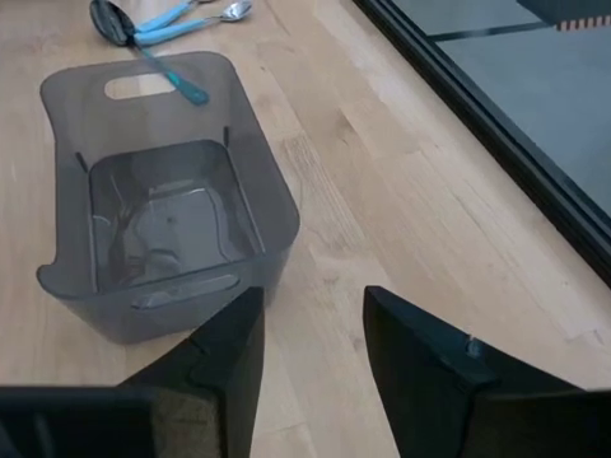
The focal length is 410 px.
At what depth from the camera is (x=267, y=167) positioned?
10.24 inches

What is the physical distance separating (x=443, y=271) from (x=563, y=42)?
2.60 metres

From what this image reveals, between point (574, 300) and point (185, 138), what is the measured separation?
1.101 ft

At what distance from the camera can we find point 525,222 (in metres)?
0.36

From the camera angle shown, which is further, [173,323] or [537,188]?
[537,188]

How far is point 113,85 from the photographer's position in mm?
319

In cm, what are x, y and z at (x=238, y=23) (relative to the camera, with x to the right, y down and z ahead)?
(-8.3, -25.1, 49.8)

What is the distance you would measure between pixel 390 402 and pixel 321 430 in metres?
0.17

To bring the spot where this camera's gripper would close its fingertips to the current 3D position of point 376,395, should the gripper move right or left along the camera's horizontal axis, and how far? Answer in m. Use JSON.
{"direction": "right", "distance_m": 0.041}

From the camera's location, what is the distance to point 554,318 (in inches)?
11.99

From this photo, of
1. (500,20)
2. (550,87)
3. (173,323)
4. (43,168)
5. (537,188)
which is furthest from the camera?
(500,20)

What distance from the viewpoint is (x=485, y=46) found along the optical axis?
2239mm

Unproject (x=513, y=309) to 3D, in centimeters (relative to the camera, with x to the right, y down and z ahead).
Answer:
(14.8, 5.8, 30.5)

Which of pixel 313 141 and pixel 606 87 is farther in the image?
pixel 606 87

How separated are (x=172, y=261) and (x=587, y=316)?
11.85 inches

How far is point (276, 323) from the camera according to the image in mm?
278

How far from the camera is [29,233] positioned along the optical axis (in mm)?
294

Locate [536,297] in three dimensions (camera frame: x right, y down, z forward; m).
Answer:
(0.168, 0.050, 0.313)

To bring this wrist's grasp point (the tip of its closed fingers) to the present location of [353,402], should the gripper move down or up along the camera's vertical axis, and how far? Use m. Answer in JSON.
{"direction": "down", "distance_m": 0.087}

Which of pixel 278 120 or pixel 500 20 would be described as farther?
pixel 500 20

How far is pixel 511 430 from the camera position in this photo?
5.2 cm

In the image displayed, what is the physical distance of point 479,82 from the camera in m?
2.04

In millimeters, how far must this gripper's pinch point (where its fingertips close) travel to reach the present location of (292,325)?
175

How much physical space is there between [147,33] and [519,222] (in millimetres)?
426

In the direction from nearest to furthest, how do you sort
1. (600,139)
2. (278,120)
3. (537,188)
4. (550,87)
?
1. (537,188)
2. (278,120)
3. (600,139)
4. (550,87)

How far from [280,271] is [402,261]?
0.375 ft

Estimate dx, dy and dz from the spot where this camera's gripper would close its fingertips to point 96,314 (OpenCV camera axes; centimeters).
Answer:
(-11.2, 2.6, 9.9)
